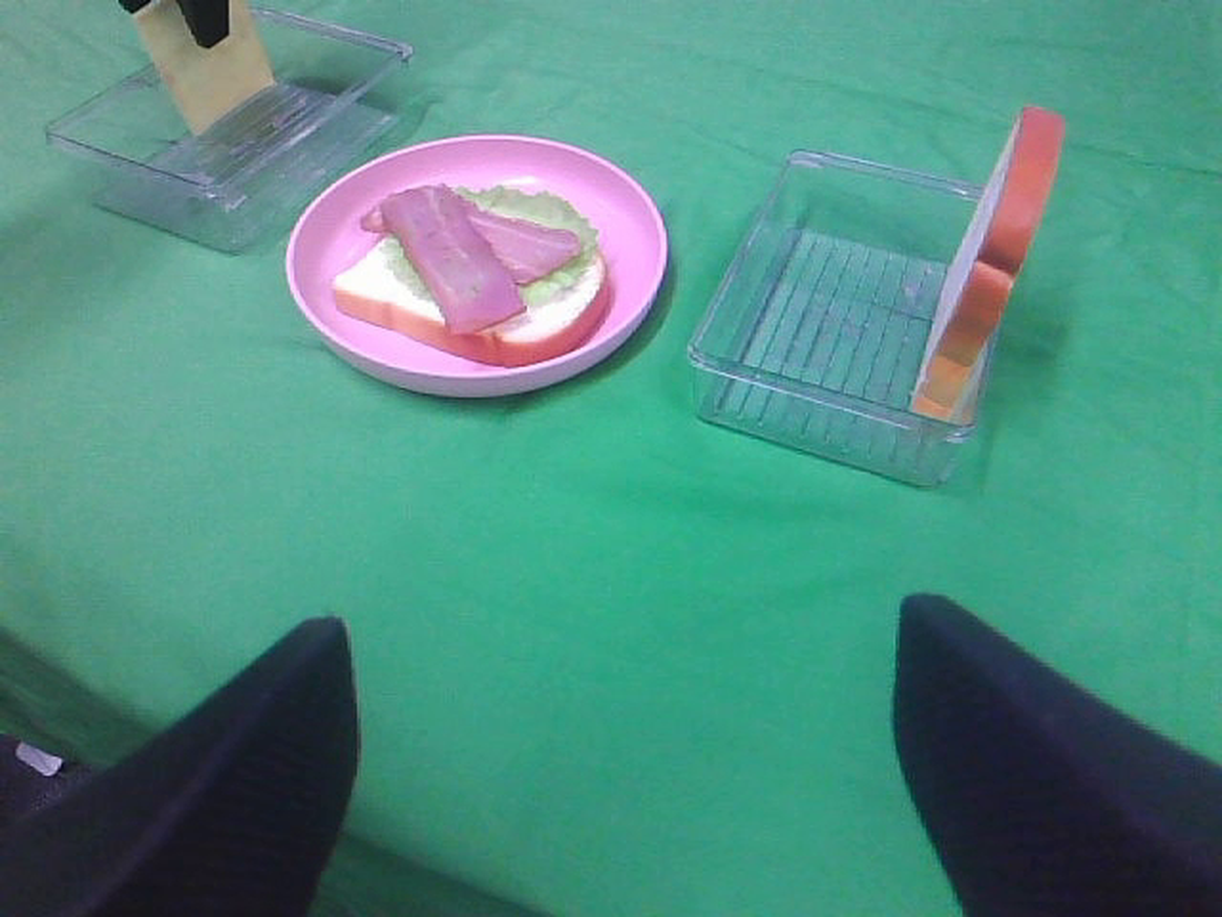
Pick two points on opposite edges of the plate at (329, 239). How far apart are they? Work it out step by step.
True size ≈ 20.2 cm
Edge pixels: (287, 266), (665, 266)
Size in the image = 665 - 287 = 378 px
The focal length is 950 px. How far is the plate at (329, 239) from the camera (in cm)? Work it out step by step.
Depth = focal length * true size / size in the image = 950 * 20.2 / 378 = 50.8 cm
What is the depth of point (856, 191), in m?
0.569
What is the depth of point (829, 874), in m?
0.337
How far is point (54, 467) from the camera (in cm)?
45.5
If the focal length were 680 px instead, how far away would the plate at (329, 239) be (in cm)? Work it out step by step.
Depth = focal length * true size / size in the image = 680 * 20.2 / 378 = 36.3 cm
